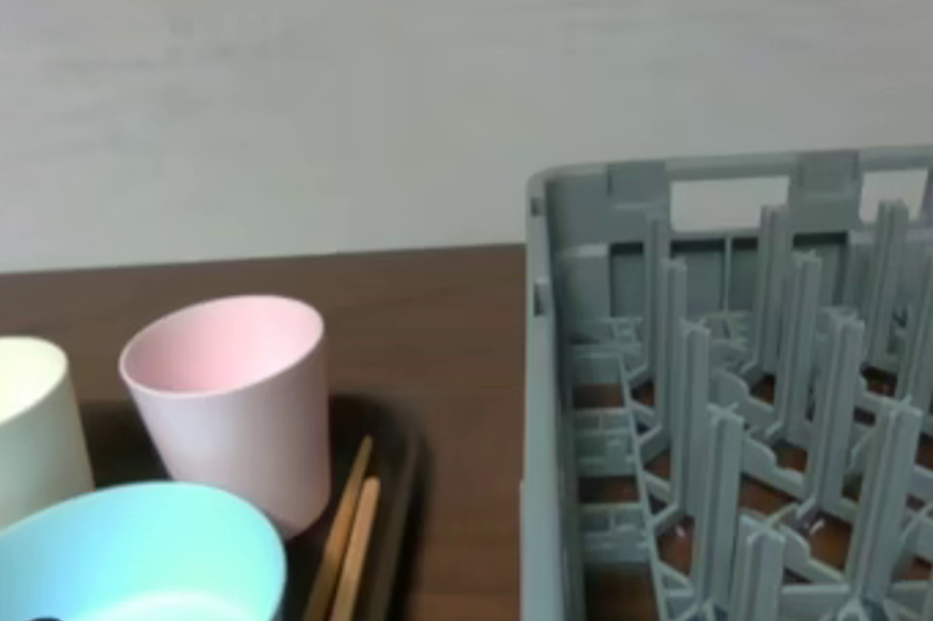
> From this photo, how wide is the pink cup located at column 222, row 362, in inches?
2.7 inches
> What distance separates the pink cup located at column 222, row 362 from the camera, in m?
0.376 meters
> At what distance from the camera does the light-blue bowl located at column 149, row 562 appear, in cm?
33.5 centimeters
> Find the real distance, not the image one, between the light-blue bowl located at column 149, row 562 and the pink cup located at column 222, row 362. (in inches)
3.4 inches
